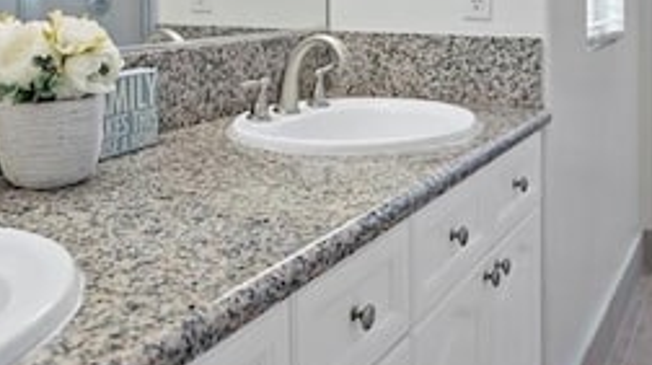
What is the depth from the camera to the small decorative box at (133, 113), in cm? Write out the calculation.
Edges: (129, 67), (129, 154)
Physical size across the view: about 14.0 cm
Size in the image = 154 - 67 = 87 px
Focal length: about 870 px
Distance from the camera = focal length * physical size / size in the image = 870 * 14.0 / 87 = 140.0 cm
